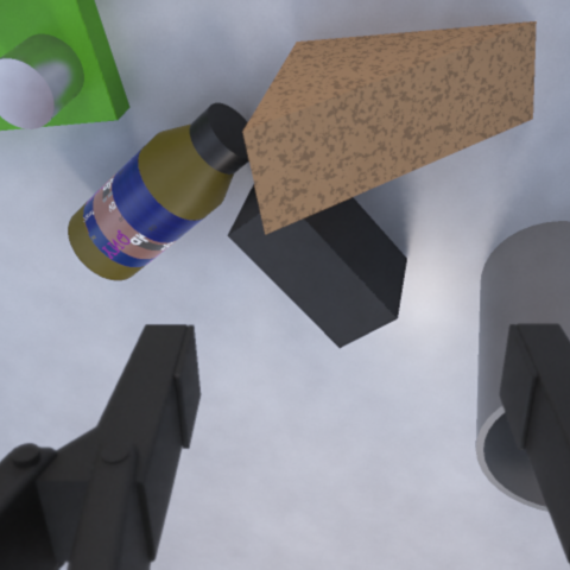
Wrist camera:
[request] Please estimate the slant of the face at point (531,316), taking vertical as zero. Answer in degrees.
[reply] 0°
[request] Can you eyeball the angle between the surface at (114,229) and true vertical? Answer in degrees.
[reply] 76°
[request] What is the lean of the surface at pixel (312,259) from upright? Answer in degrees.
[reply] 90°
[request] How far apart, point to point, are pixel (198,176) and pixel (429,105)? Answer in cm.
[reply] 11 centimetres
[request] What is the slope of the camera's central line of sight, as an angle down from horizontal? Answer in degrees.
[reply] 50°
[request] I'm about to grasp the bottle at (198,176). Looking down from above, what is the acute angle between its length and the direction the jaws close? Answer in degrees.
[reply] 44°
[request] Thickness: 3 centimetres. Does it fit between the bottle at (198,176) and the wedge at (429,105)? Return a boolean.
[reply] false
